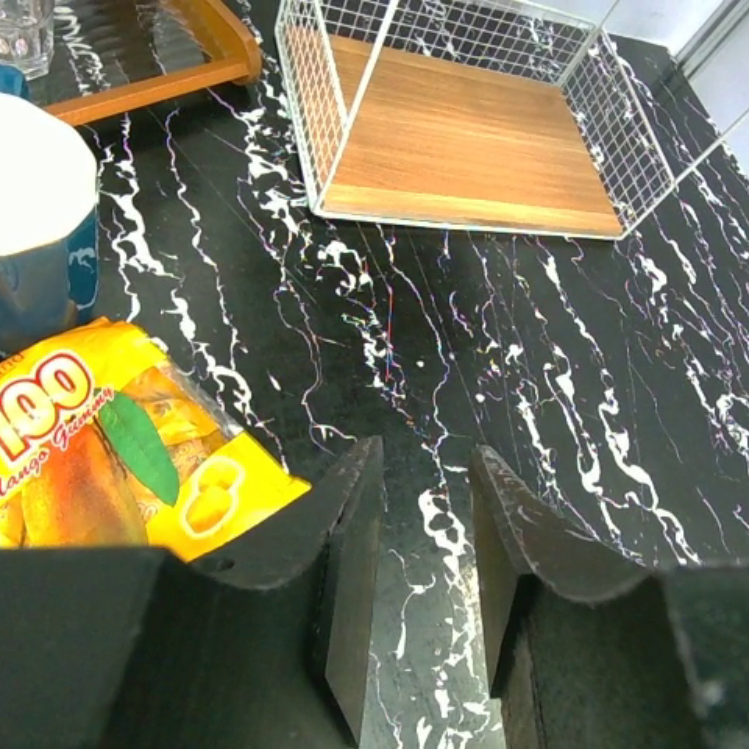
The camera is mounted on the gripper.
If someone blew on the blue mug from the side facing away from the middle of the photo, which way would it drift in the image, right or left?
1. left 2. right
2. right
Is a right pan the correct fix for the blue mug being off-centre?
1. yes 2. no
2. no
In a camera coordinate system whose z axis points into the scene, would the blue mug sit at a lower z than the bottom tier?
1. yes 2. no
1. yes
Making a collage where they overlap and the real depth order is kept, which of the bottom tier or the blue mug goes behind?
1. the bottom tier 2. the blue mug
1. the bottom tier
